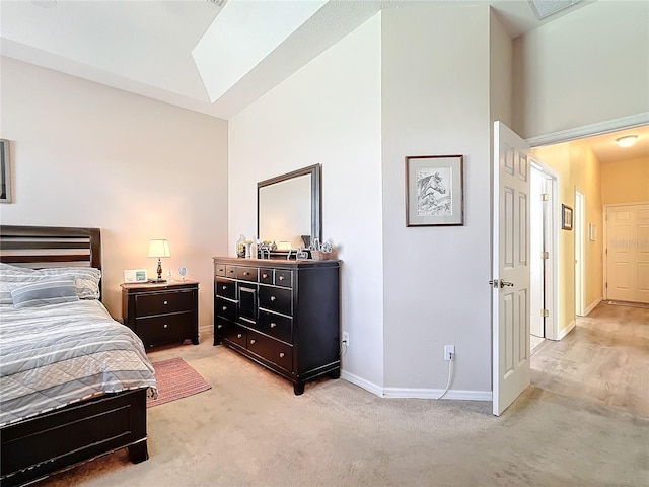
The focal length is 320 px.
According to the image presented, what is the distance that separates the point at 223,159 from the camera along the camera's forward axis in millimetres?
4535

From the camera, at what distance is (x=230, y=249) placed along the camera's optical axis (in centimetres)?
456

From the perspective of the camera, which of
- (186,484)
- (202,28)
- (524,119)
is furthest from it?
(202,28)

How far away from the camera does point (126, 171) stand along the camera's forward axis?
3725 mm

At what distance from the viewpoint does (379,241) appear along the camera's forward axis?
2559mm

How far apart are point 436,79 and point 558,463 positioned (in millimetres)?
2608

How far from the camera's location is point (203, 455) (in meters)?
1.81

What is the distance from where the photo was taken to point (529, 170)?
2686 millimetres

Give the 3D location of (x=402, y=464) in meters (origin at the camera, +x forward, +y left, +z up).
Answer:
(1.72, -0.42, -1.19)

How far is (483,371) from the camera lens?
8.02 ft

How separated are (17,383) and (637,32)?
423 centimetres

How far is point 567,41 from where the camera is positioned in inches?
98.8

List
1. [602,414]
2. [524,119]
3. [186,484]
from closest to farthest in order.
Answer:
[186,484] < [602,414] < [524,119]

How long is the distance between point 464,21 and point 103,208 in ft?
12.9

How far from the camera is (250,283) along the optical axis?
3.11 metres

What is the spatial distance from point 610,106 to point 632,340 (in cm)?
321

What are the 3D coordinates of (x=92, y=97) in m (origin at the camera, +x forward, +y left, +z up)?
(3.49, 2.54, 1.60)

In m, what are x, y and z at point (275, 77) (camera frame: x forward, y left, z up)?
(3.43, 0.53, 1.79)

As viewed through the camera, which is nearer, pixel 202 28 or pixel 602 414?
pixel 602 414

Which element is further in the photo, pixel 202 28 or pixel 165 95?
pixel 165 95

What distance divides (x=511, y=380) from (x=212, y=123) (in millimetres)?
4490

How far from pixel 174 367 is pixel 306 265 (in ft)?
5.70

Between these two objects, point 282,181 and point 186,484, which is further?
point 282,181
